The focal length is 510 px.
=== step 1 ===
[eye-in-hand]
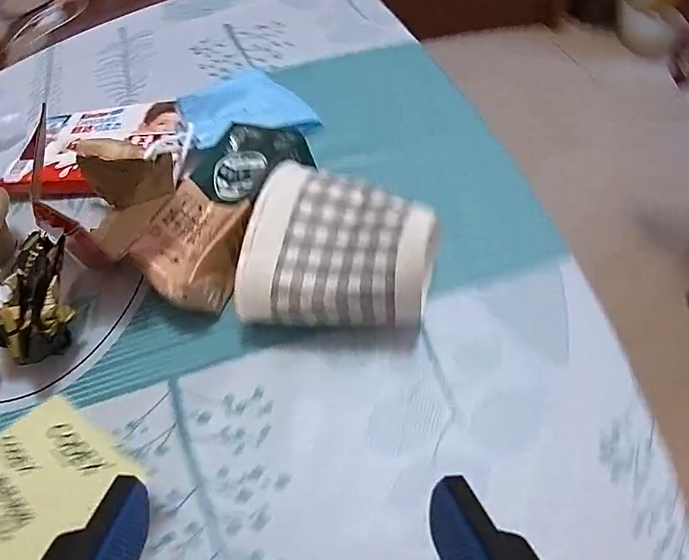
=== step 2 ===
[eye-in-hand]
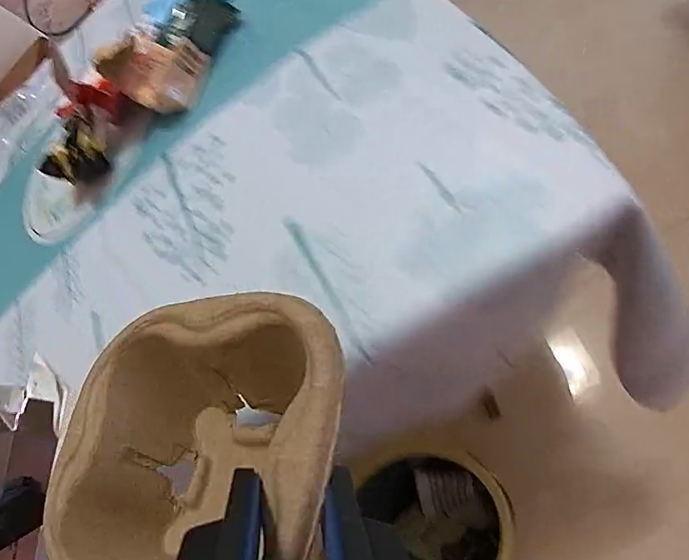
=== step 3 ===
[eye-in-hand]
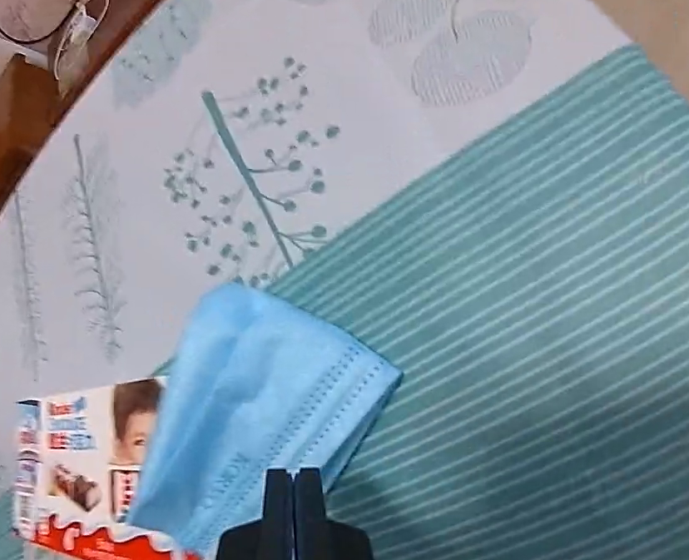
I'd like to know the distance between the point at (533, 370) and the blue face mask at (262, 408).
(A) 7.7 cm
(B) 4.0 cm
(A)
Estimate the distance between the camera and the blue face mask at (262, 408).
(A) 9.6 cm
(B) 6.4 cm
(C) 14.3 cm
(C)
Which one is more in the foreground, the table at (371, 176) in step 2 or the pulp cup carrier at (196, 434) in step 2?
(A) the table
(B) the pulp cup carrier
(B)
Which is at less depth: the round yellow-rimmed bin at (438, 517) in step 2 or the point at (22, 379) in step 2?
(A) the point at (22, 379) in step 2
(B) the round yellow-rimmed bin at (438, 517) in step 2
(A)
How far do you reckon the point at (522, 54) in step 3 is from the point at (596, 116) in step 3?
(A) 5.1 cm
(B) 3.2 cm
(B)
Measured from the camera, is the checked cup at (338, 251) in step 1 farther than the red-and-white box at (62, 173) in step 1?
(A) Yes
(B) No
(B)
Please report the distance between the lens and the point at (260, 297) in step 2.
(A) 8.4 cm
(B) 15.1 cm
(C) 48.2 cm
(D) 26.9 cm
(B)
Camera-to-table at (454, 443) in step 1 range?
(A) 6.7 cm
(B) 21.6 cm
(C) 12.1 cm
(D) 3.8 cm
(B)
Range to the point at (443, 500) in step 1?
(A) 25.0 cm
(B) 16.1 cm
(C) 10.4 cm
(C)
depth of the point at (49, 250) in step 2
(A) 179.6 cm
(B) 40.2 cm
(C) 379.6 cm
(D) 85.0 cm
(B)
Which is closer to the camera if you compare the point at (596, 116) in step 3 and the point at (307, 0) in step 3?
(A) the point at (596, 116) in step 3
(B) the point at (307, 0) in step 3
(A)
